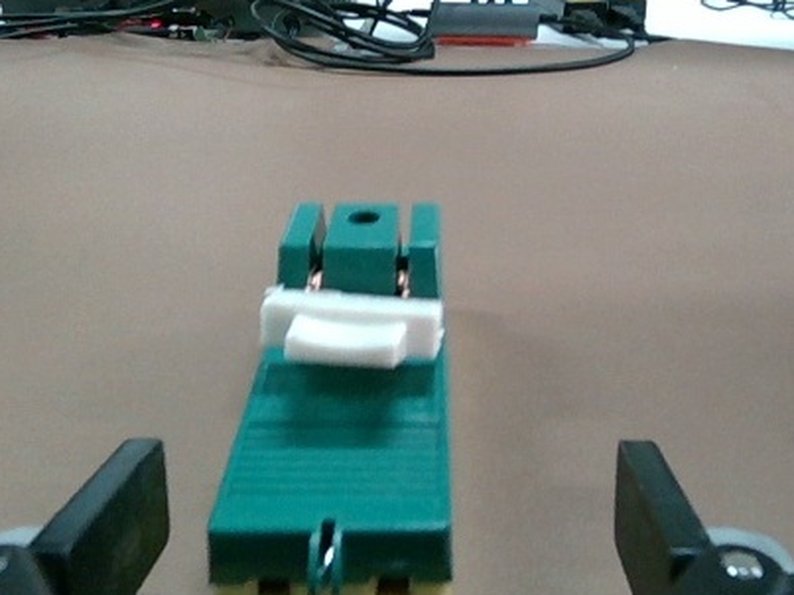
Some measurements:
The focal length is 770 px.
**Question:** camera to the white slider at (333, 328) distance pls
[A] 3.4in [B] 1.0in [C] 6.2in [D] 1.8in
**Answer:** [C] 6.2in

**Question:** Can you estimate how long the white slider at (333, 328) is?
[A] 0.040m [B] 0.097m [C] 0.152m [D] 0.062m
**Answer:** [A] 0.040m

